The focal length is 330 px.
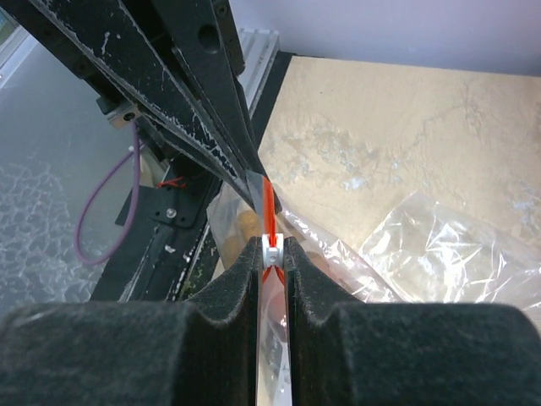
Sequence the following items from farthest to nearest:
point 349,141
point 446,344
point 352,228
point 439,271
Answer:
point 349,141 > point 352,228 > point 439,271 > point 446,344

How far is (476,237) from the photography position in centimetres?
39.3

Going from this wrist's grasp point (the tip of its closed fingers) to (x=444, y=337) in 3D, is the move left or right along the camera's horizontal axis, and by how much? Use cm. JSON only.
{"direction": "right", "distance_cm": 1.8}

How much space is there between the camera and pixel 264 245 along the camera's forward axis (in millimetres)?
134

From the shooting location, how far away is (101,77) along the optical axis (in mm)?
152

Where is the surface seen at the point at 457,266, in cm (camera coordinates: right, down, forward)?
(21.0, 6.9, 38.1)

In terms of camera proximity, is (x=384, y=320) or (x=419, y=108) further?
(x=419, y=108)

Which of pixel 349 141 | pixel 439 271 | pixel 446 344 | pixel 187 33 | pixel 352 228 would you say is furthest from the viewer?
pixel 349 141

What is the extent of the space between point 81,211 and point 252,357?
489mm

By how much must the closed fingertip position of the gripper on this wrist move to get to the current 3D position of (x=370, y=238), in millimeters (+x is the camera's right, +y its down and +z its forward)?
(119, 22, 263)

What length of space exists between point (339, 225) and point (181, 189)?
224mm

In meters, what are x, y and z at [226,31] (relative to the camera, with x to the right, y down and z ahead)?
(-0.023, -0.082, 0.154)

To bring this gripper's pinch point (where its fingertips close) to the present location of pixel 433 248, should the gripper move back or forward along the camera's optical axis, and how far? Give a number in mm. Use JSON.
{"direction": "forward", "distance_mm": 245}

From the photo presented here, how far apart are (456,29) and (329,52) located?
0.667ft

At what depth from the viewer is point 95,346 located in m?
0.032

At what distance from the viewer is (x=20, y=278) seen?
1.462 feet

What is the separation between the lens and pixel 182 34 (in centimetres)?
11.5

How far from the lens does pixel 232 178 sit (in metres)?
0.144

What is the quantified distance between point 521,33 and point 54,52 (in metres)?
0.604

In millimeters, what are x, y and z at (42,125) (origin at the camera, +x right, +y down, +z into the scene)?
(-409, -143, 575)

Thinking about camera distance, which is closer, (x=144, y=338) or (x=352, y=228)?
(x=144, y=338)

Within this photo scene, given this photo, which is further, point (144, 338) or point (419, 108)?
point (419, 108)

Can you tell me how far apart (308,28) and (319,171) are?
0.909ft

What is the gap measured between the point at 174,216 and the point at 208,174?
2.94 inches

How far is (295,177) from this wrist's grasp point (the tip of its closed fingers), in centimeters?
32.5

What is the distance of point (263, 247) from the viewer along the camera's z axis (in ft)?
0.437

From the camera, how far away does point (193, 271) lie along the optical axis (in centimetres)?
42.8
